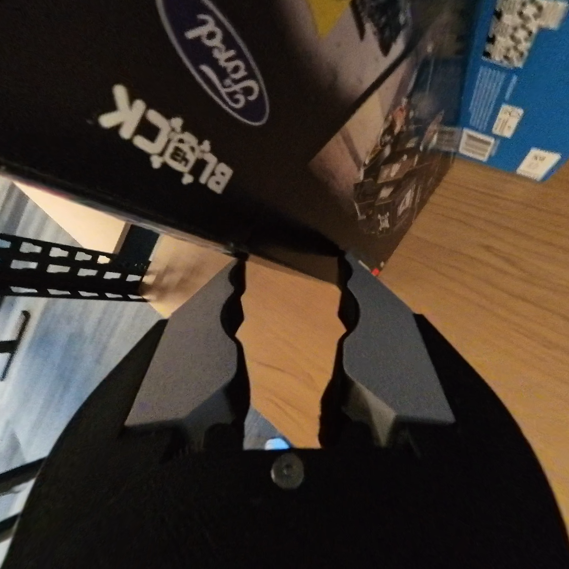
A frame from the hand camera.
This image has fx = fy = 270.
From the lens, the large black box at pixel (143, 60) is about 1.9 inches away.
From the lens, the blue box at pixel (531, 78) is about 5.1 inches away.
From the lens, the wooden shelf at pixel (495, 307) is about 8.1 inches away.
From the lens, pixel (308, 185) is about 3.9 inches away.
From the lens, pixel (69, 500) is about 2.0 inches away.
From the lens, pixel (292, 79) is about 2.8 inches away.
